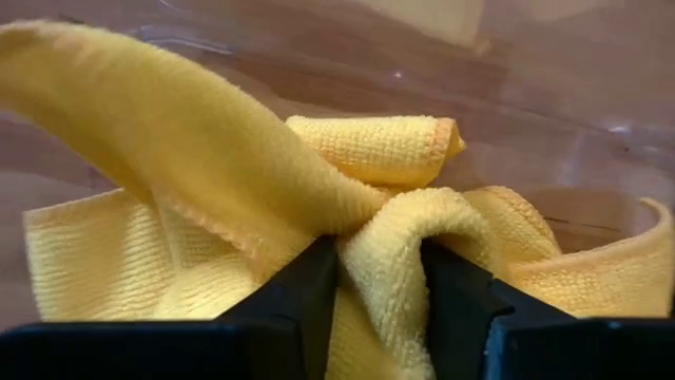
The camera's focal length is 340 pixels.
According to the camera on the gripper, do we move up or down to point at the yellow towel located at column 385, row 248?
In the picture, up.
